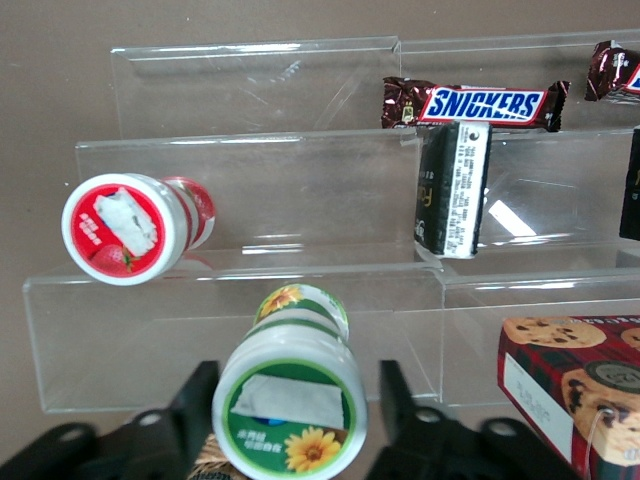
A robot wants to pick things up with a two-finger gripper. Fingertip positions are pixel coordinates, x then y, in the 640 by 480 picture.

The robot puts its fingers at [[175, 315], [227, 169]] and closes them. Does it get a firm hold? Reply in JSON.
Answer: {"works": false, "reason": "slips"}

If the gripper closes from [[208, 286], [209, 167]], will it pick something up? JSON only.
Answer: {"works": false, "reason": "slips"}

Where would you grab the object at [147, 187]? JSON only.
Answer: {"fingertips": [[127, 155], [167, 294]]}

